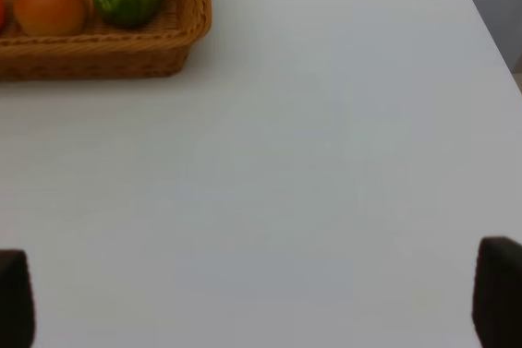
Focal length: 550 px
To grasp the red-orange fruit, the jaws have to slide left.
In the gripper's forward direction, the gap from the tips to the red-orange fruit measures 413 mm.
